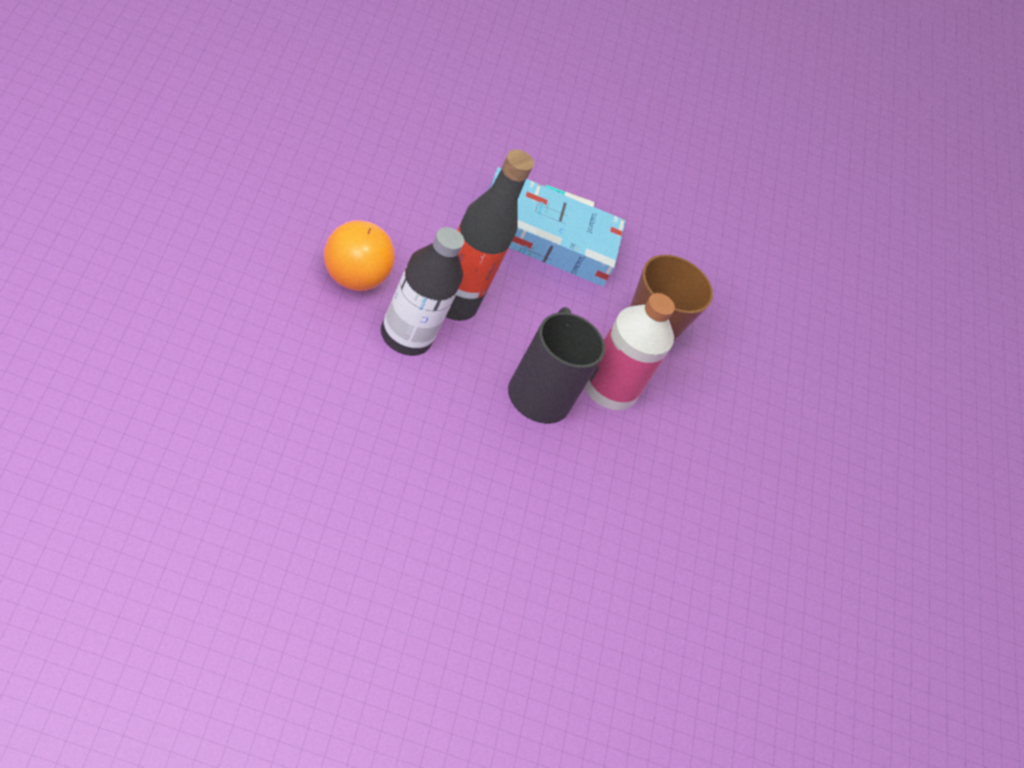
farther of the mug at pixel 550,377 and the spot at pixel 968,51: spot at pixel 968,51
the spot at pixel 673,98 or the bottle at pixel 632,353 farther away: spot at pixel 673,98
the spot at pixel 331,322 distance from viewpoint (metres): 1.76
